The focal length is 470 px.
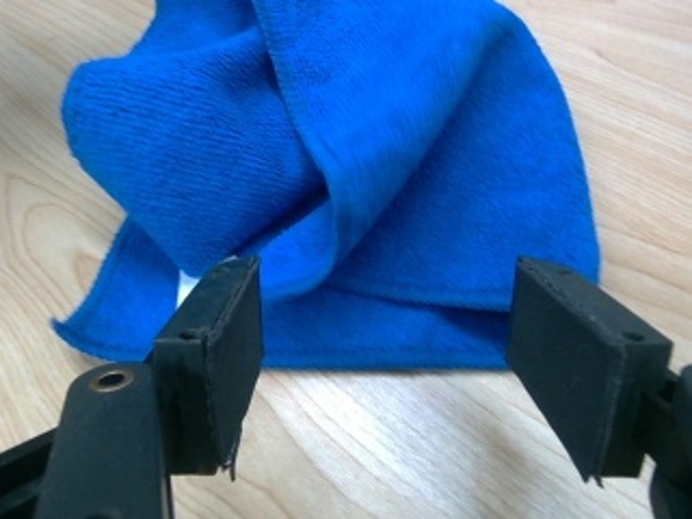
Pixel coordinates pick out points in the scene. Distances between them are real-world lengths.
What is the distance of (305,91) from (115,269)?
3.59 inches

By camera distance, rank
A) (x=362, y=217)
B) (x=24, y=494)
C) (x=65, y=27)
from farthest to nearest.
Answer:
(x=65, y=27), (x=362, y=217), (x=24, y=494)

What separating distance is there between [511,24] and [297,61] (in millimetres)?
76

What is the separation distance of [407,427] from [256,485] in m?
0.042

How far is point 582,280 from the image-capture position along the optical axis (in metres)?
0.086

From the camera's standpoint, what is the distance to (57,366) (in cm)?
14.9

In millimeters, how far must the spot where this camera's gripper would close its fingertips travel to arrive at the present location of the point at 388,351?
33

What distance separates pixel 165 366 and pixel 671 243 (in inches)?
6.28

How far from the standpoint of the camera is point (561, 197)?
15.5 centimetres

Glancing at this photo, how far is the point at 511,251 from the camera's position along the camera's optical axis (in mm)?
149

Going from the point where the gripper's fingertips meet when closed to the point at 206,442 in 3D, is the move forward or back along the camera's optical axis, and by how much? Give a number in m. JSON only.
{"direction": "back", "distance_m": 0.043}

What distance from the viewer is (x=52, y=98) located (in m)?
0.249

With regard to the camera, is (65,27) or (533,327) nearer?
(533,327)

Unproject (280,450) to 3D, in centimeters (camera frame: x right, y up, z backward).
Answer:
(-1.8, -5.1, -12.6)

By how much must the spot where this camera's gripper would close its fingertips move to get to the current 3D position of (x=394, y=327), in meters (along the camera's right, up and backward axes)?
(0.006, -0.014, -0.030)

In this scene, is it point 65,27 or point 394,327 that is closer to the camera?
point 394,327

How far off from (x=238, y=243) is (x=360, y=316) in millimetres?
47

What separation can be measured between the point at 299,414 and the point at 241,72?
106 millimetres

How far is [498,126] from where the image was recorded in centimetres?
16.5

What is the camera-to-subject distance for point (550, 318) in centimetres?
8.2

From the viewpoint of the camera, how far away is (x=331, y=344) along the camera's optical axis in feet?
0.464

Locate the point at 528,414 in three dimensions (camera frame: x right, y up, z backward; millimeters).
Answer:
(49, -41, -125)

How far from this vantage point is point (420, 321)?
143 mm

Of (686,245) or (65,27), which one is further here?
(65,27)

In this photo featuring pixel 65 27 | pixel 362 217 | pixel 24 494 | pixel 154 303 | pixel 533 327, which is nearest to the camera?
pixel 24 494

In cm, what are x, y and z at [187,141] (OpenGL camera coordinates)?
(-4.7, 3.5, -14.0)

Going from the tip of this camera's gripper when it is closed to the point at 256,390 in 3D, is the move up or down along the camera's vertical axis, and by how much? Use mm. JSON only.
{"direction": "down", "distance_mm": 32}
